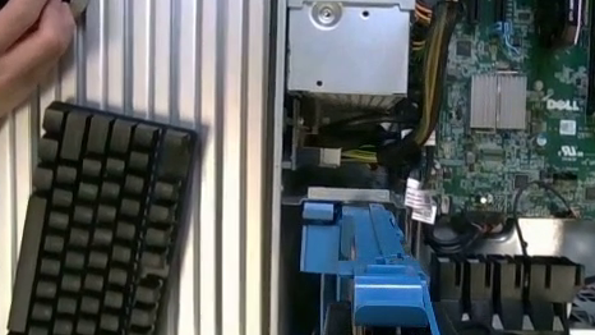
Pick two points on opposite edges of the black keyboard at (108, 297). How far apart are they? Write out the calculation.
True span ~ 12.0 cm
Endpoints: (15, 281), (162, 307)
Span in pixels = sqrt((162 - 15)**2 + (307 - 281)**2) = 149 px
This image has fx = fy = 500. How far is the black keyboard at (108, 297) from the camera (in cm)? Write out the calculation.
Distance from the camera = focal length * true span / span in pixels = 500 * 12.0 / 149 = 40.3 cm
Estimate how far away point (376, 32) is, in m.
0.261
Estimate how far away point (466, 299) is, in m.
0.342
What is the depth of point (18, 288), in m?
0.408
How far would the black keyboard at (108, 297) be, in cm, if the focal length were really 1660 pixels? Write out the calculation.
Distance from the camera = focal length * true span / span in pixels = 1660 * 12.0 / 149 = 133.7 cm
